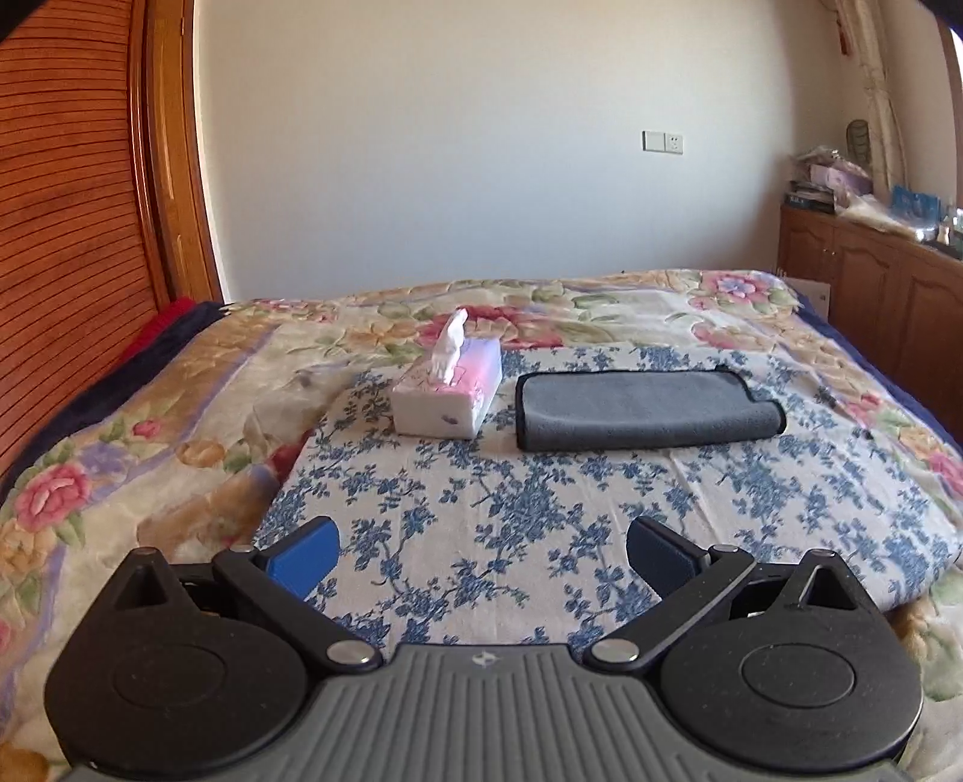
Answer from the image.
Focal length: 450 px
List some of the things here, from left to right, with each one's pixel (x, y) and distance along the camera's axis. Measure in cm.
1. floral bedspread: [274, 417]; 57.0 cm
2. pink white tissue pack: [422, 404]; 45.0 cm
3. blue floral cloth: [483, 539]; 33.3 cm
4. gray folded towel: [613, 409]; 47.6 cm
5. white wall socket: [674, 143]; 141.0 cm

